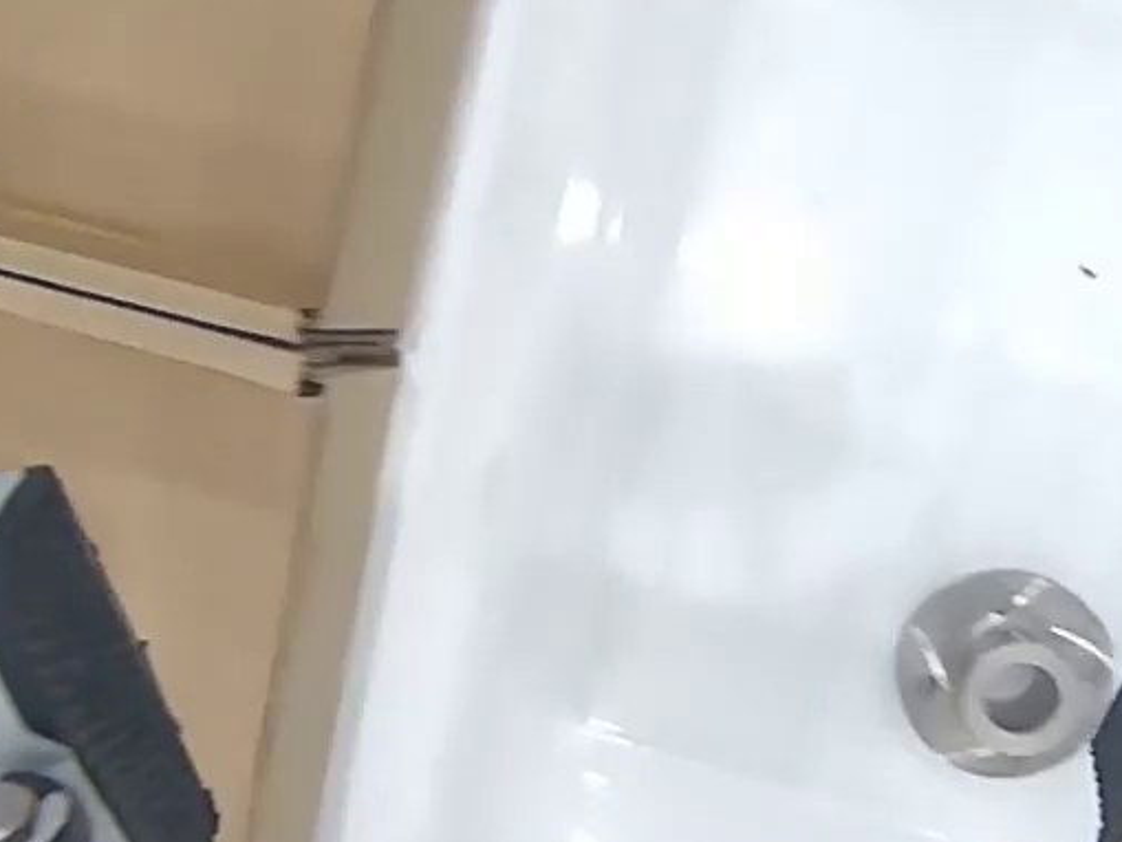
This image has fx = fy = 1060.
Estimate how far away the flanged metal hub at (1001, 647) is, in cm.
27.7
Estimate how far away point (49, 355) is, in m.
0.302
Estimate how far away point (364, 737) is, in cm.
31.0
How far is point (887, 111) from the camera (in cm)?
26.6
